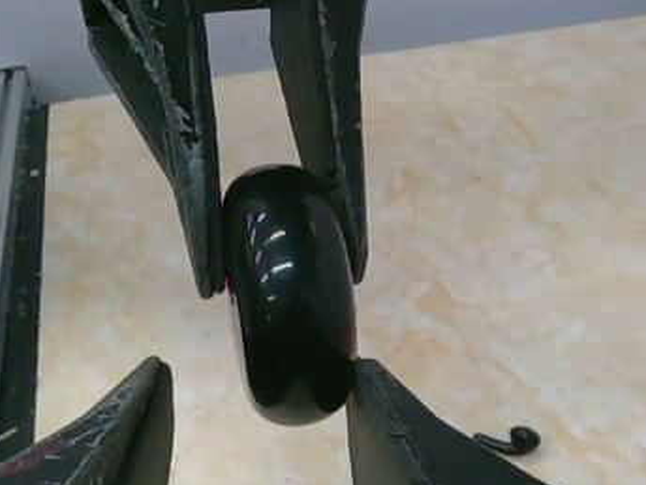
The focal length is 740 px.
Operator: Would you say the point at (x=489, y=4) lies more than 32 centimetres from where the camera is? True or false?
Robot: True
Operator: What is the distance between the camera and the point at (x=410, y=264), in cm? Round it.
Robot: 48
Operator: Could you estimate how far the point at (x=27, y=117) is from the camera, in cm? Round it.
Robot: 66
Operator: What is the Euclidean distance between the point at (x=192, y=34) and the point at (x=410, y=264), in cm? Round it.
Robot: 37
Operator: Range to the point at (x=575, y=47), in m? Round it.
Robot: 0.70
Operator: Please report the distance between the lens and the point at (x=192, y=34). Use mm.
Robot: 126
